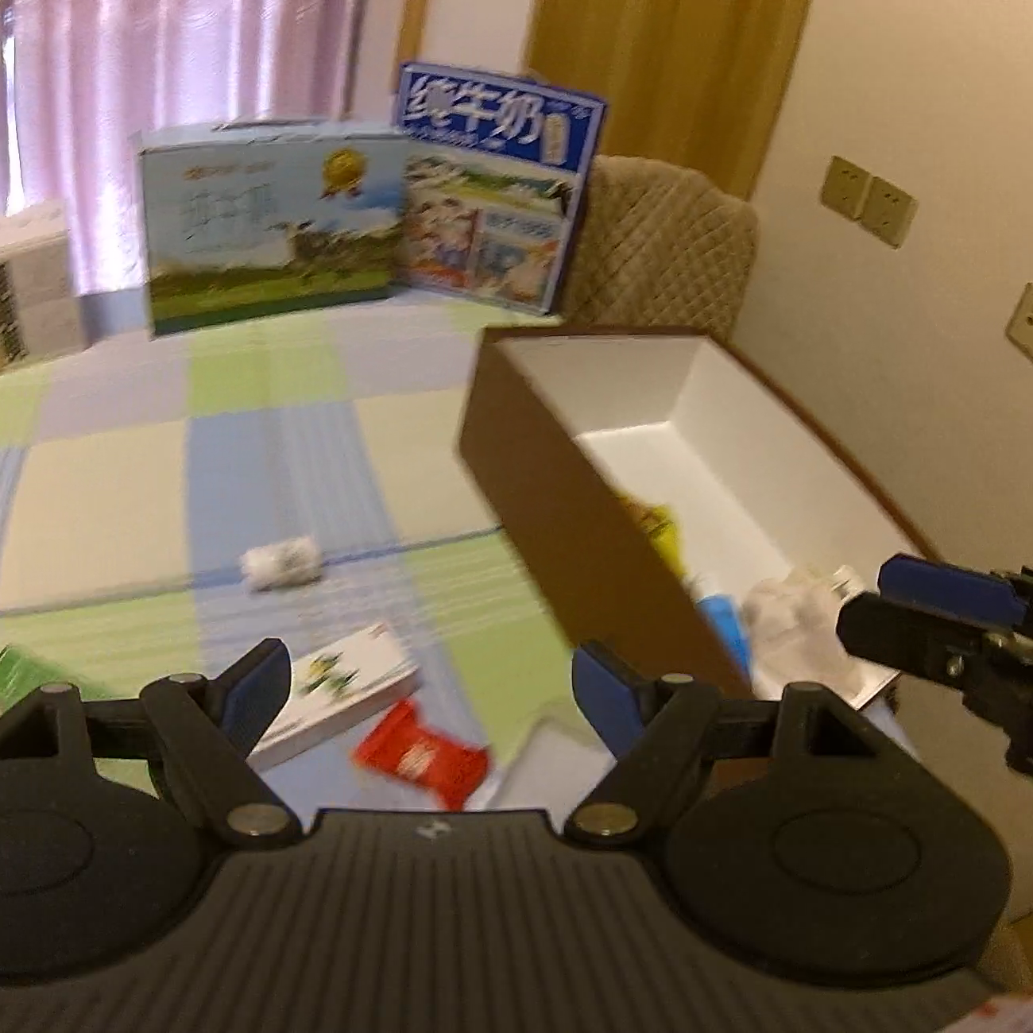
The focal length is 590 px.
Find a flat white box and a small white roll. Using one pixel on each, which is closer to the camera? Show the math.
Flat white box: at (347, 692), depth ≈ 29.9 cm
Small white roll: at (281, 565), depth ≈ 35.9 cm
Depths: 29.9 < 35.9
Answer: flat white box
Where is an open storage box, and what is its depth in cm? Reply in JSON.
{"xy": [530, 454], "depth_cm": 37.7}
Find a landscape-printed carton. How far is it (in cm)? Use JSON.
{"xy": [272, 231], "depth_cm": 53.1}
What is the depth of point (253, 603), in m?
0.358
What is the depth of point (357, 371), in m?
0.551
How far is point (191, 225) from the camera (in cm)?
48.2
